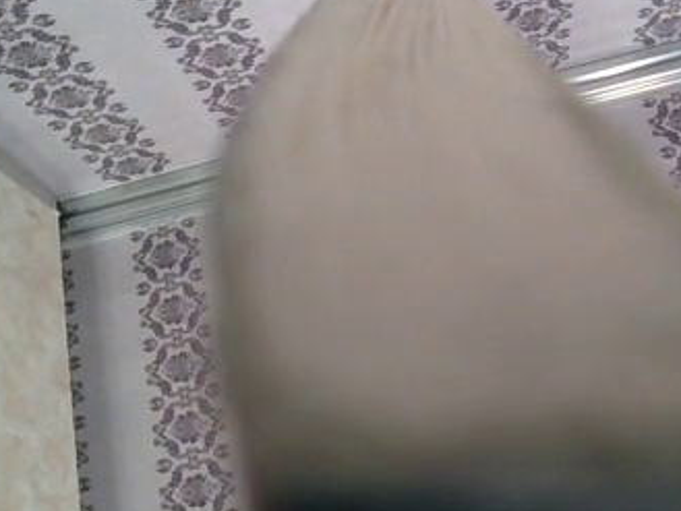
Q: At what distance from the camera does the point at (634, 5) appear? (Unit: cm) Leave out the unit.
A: 72.9
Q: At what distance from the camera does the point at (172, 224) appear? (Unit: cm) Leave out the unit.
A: 85.7
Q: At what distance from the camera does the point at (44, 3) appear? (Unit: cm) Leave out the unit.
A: 61.7
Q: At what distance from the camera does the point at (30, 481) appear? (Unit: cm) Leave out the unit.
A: 62.3
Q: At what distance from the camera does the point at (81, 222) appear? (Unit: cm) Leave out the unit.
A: 85.3
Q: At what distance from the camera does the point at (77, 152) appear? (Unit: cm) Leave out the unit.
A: 78.8
